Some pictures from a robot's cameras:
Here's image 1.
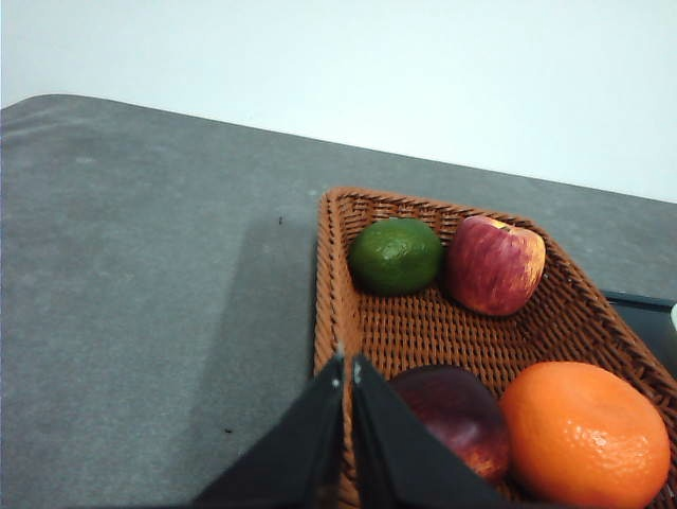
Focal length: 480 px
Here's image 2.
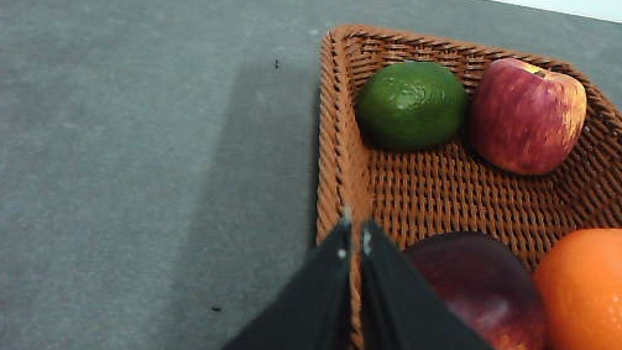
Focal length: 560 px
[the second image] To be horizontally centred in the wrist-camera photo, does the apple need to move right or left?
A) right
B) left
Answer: B) left
